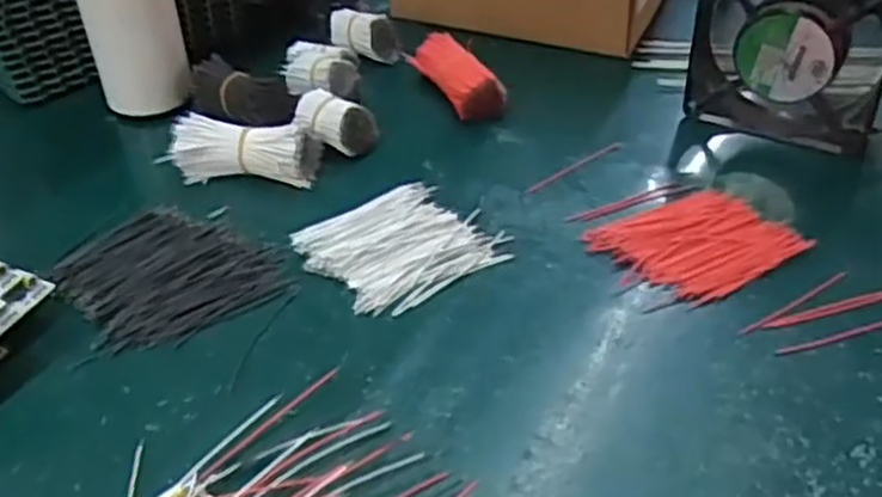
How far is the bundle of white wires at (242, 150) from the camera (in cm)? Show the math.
Edge pixels: (169, 145), (320, 163)
Real size ≈ 10.0 cm
Size in the image = √((320 - 169)² + (163 - 145)²) = 152 px
Focal length ≈ 840 px
Depth = focal length · real size / size in the image = 840 · 10.0 / 152 = 55.3 cm
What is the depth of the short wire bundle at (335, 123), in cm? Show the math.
Edge pixels: (299, 97), (376, 143)
Real size ≈ 6.2 cm
Size in the image = √((376 - 299)² + (143 - 97)²) = 90 px
Depth = focal length · real size / size in the image = 840 · 6.2 / 90 = 57.9 cm
